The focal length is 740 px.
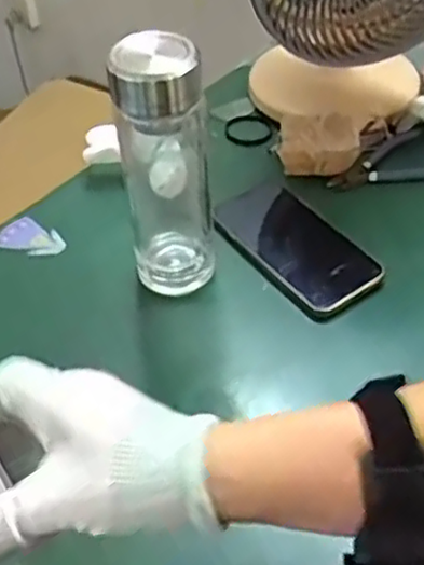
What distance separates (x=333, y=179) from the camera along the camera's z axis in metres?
0.695

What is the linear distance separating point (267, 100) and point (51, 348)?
0.337 meters

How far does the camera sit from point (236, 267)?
2.067 feet

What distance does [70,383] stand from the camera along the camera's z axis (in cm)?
37.1

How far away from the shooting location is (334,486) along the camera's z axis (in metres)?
0.329

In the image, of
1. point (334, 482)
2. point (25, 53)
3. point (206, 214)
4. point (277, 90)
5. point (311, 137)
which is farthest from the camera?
point (25, 53)

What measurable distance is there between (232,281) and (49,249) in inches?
6.56

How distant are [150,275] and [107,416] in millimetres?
271

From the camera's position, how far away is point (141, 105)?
500mm

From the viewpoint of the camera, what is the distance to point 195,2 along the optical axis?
3.988 feet

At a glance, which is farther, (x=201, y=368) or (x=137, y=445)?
(x=201, y=368)

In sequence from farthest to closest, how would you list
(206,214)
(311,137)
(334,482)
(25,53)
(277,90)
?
1. (25,53)
2. (277,90)
3. (311,137)
4. (206,214)
5. (334,482)

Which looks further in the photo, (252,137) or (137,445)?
(252,137)

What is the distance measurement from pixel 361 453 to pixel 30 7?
142.0 centimetres

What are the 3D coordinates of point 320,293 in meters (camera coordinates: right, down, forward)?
(0.117, 0.012, 0.796)

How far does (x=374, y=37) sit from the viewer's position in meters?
0.645

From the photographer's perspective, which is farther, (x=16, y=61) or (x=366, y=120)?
(x=16, y=61)

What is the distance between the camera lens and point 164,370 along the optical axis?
0.639m

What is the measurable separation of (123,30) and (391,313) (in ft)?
3.218

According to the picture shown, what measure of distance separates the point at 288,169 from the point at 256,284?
14.2 centimetres

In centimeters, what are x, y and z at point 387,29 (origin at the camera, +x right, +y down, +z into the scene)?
(16.2, -23.3, 66.2)

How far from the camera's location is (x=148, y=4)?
4.289ft

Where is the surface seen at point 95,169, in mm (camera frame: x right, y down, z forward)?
(-112, -109, 717)
